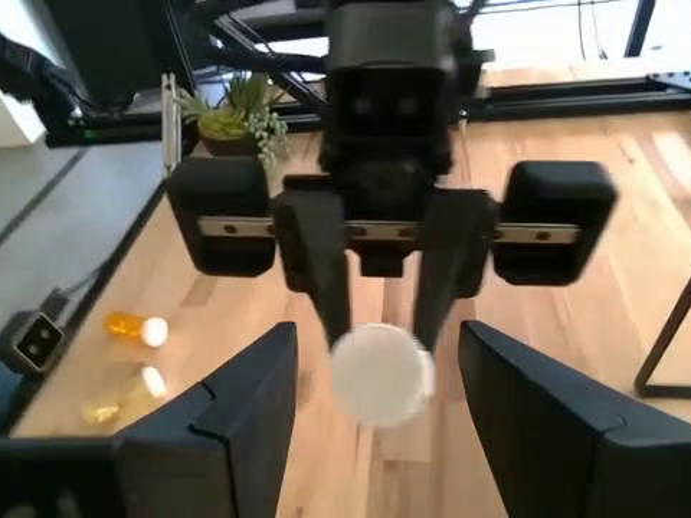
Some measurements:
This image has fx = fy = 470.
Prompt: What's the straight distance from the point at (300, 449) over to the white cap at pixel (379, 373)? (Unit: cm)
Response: 27.1 centimeters

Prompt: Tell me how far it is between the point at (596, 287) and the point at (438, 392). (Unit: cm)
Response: 19.0 centimeters

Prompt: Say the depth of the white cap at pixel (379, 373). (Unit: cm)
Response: 12.3 centimeters

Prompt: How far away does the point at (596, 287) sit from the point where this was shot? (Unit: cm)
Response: 44.0 centimeters

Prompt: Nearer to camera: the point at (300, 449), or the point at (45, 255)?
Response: The point at (300, 449)

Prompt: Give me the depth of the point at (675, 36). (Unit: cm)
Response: 270.4 centimeters

